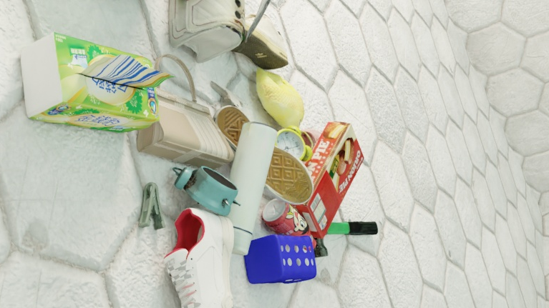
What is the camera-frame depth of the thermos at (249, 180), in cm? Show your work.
Opposite edges: (262, 123), (233, 252)
Actual span parallel to the image plane ≈ 23.1 cm
Span in pixels = √((262 - 233)² + (252 - 123)²) = 132 px
Focal length ≈ 660 px
Depth = focal length × actual span / span in pixels = 660 × 23.1 / 132 = 115.5 cm
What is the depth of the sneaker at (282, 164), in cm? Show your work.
Opposite edges: (223, 105), (308, 198)
Actual span parallel to the image plane ≈ 23.9 cm
Span in pixels = √((308 - 223)² + (198 - 105)²) = 126 px
Depth = focal length × actual span / span in pixels = 660 × 23.9 / 126 = 125.2 cm
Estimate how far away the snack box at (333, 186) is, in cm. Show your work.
Opposite edges: (351, 125), (305, 219)
Actual span parallel to the image plane ≈ 22.2 cm
Span in pixels = √((351 - 305)² + (219 - 125)²) = 105 px
Depth = focal length × actual span / span in pixels = 660 × 22.2 / 105 = 139.5 cm
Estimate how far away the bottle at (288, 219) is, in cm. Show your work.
Opposite edges: (264, 207), (307, 234)
Actual span parallel to the image plane ≈ 10.3 cm
Span in pixels = √((307 - 264)² + (234 - 207)²) = 51 px
Depth = focal length × actual span / span in pixels = 660 × 10.3 / 51 = 133.3 cm
